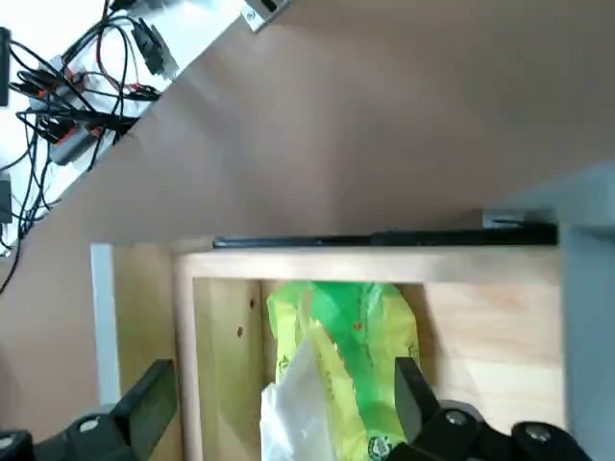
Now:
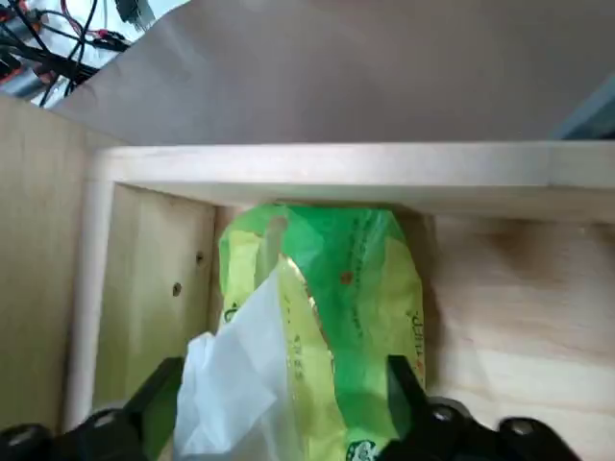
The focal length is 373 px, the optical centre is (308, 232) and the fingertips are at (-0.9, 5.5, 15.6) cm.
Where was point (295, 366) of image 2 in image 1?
[329, 392]
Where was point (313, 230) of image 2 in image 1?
[331, 298]
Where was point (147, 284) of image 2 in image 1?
[221, 335]
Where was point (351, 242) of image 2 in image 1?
[358, 302]
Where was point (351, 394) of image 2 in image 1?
[368, 406]
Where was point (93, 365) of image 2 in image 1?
[197, 399]
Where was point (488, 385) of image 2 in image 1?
[473, 385]
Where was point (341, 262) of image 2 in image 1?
[353, 316]
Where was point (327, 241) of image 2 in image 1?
[341, 304]
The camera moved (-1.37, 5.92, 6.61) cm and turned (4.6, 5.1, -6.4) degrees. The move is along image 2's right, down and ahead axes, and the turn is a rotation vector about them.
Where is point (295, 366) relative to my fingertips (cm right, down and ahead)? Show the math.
In image 1: (329, 392)
Lens distortion: small
Corrected for the turn = (329, 392) rotated by (-4.6, -5.1, 6.4) degrees = (276, 428)
Parallax in y = 428 - 366 = 62 px
Pixels from centre = 428 - 232 = 196 px
Depth = (focal length * move down - pixels from centre * move ahead) / parallax = (373 * 5.92 - 196 * 6.61) / 62 = (2208.16 - 1295.56) / 62 = 912.6 / 62 = 14.7 cm
Right of the camera = (x - centre x) * depth / focal length = (295 - 308) * 14.7 / 373 = -0.5 cm
Down from the camera = (y - centre y) * depth / focal length = (366 - 232) * 14.7 / 373 = 5.3 cm
Offset = (right, down, depth) - fingertips = (-0.5, 5.3, 14.7) - (-0.9, 5.5, 15.6) = (0.4, -0.2, -0.9) cm
If I closed now, would that point be between the fingertips? yes
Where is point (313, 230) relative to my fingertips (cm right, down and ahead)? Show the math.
In image 1: (331, 298)
Lens distortion: small
Corrected for the turn = (331, 298) rotated by (-4.6, -5.1, 6.4) degrees = (289, 330)
Parallax in y = 330 - 230 = 100 px
Pixels from centre = 330 - 232 = 98 px
Depth = (focal length * move down - pixels from centre * move ahead) / parallax = (373 * 5.92 - 98 * 6.61) / 100 = (2208.16 - 647.78) / 100 = 1560.38 / 100 = 15.6 cm
Right of the camera = (x - centre x) * depth / focal length = (313 - 308) * 15.6 / 373 = 0.2 cm
Down from the camera = (y - centre y) * depth / focal length = (230 - 232) * 15.6 / 373 = -0.1 cm
Offset = (right, down, depth) - fingertips = (0.2, -0.1, 15.6) - (-0.9, 5.5, 15.6) = (1.1, -5.6, 0.0) cm
If I closed now, would that point be between the fingertips? no
